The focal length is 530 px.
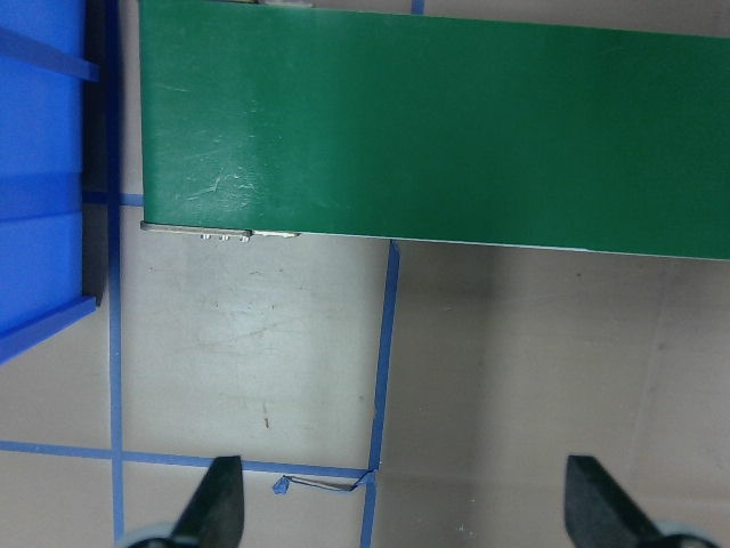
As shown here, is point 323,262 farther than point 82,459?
No

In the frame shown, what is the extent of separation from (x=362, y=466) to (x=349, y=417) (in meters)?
0.051

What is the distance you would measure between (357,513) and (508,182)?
1.112 ft

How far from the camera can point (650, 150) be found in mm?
367

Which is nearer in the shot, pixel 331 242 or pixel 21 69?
pixel 21 69

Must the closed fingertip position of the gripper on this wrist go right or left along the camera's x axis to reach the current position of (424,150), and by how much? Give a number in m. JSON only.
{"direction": "right", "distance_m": 0.027}

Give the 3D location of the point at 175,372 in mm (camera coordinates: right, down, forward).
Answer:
(-173, 87, 476)

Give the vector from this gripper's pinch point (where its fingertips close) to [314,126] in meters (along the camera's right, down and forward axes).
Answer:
(-0.049, -0.161, 0.203)

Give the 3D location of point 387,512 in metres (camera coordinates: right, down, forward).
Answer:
(0.018, 0.225, 0.505)

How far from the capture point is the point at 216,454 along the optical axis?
0.493m

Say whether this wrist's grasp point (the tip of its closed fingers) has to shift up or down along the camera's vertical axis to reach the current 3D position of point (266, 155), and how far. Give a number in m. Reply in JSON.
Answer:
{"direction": "up", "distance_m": 0.141}

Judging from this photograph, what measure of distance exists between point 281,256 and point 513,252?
0.653ft

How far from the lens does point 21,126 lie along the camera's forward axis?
1.134ft

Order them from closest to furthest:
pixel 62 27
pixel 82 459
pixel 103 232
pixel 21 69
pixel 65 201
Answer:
1. pixel 21 69
2. pixel 62 27
3. pixel 65 201
4. pixel 103 232
5. pixel 82 459

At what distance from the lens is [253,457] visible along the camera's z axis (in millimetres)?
493

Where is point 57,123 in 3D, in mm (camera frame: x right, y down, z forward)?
(-228, -112, 388)

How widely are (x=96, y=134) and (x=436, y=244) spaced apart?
11.61 inches

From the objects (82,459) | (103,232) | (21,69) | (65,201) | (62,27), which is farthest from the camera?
(82,459)

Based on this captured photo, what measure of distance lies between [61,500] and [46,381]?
0.398 ft

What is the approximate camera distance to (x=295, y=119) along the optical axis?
36.3cm

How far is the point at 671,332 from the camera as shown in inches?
18.39

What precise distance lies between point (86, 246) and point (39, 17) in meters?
0.180

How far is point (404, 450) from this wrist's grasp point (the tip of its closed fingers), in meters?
0.348

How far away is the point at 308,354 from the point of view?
1.549 feet

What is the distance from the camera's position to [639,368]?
47.4 centimetres

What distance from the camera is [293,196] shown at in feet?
1.221

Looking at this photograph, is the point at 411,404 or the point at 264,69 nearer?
the point at 264,69
